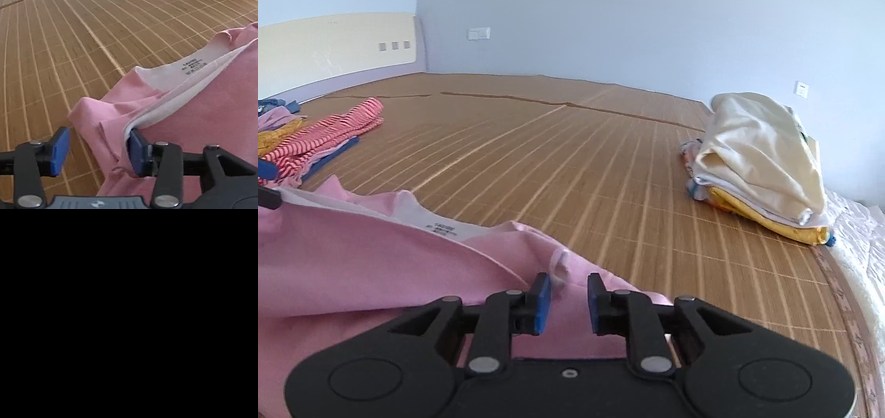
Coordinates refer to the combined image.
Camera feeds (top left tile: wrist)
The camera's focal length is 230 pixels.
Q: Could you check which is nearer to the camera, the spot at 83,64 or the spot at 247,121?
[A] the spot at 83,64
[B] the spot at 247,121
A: B
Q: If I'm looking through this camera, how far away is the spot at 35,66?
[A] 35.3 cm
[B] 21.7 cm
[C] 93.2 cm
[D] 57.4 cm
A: A
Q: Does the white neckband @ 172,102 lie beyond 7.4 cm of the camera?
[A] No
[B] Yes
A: B
